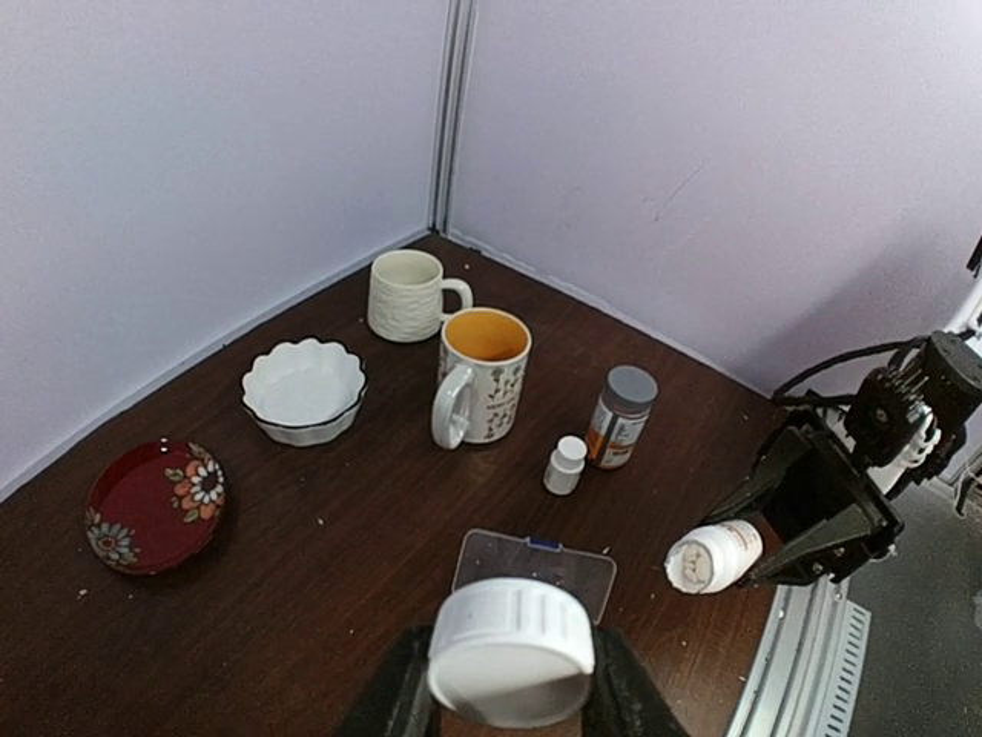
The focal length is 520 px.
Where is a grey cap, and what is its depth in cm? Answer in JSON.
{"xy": [632, 390], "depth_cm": 48.7}
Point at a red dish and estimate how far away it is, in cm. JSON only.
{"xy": [158, 499], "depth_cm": 42.3}
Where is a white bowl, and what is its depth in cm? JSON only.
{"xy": [304, 387], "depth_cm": 55.8}
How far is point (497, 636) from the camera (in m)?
0.073
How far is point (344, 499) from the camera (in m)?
0.476
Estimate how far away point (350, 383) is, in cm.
55.1
